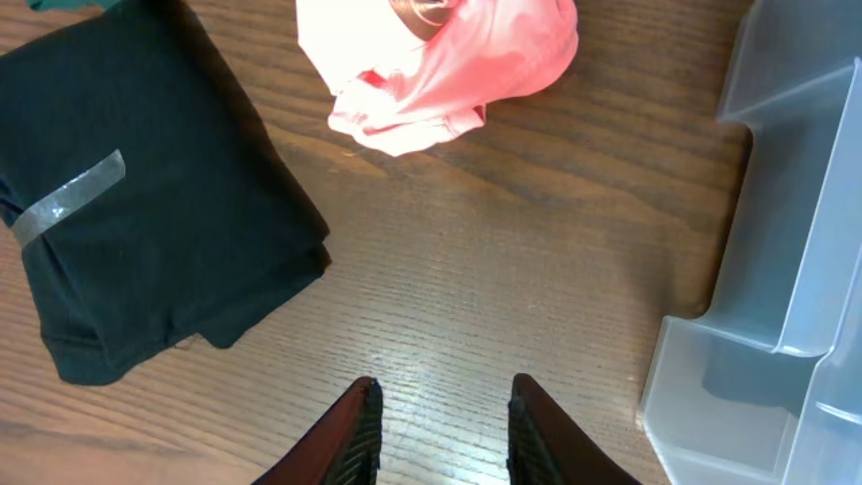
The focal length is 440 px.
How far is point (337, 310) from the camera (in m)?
0.25
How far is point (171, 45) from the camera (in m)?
0.23
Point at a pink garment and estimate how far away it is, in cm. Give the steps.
Location: (445, 61)
Opposite edges: (322, 78), (556, 78)
Apparent span = 556 − 322 = 234 px
Actual span ≈ 11.6 cm
Distance from the camera = focal length × actual span ÷ apparent span = 440 × 11.6 ÷ 234 = 21.8 cm
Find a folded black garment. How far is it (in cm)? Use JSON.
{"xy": [135, 243], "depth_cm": 21.1}
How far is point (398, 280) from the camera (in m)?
0.24
